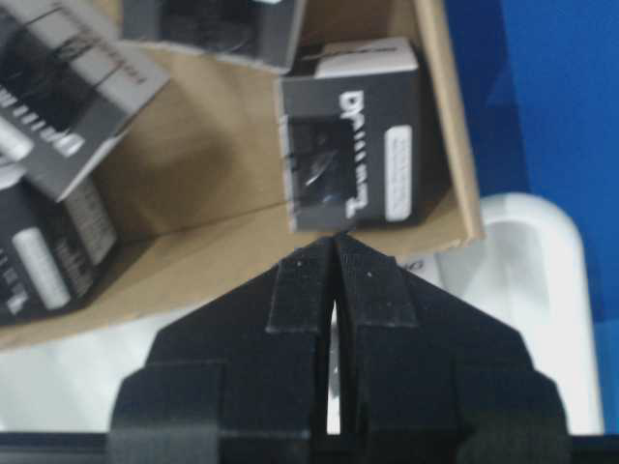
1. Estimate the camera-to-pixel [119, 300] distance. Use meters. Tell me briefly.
I'd estimate 0.262 meters.
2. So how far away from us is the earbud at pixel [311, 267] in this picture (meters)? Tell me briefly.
There isn't an earbud in this view.
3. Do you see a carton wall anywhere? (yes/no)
Yes
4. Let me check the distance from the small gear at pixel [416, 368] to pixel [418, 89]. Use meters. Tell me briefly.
I can't see the small gear here.
